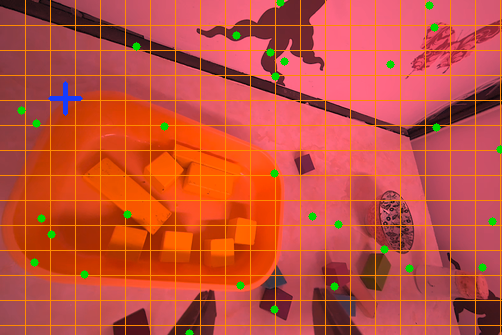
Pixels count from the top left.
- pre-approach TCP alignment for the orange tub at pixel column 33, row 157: 18 centimeters left, then 3 centimeters up
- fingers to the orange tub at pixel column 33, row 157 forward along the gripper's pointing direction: 10 centimeters
